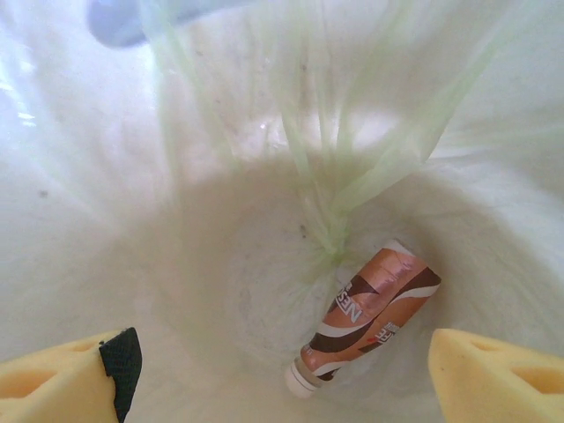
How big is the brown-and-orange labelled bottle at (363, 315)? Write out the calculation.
Actual span ≈ 16.2 cm
Opposite edges: (290, 389), (420, 259)
Apparent span = √((420 - 290)² + (389 - 259)²) = 184 px
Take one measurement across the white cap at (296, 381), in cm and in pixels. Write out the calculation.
Actual span ≈ 3.1 cm
Opposite edges: (286, 370), (310, 396)
Apparent span = √((310 - 286)² + (396 - 370)²) = 35 px
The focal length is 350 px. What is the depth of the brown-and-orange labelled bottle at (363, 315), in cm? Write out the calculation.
Depth = focal length · actual span / apparent span = 350 · 16.2 / 184 = 30.8 cm
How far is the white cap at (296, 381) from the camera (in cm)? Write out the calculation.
Depth = focal length · actual span / apparent span = 350 · 3.1 / 35 = 31.0 cm
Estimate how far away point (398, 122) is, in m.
0.196
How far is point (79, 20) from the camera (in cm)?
13.0
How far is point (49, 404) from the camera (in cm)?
6.0
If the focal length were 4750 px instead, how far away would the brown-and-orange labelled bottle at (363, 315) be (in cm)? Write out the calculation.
Depth = focal length · actual span / apparent span = 4750 · 16.2 / 184 = 418.2 cm
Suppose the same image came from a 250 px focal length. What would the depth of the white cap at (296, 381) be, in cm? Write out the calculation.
Depth = focal length · actual span / apparent span = 250 · 3.1 / 35 = 22.1 cm
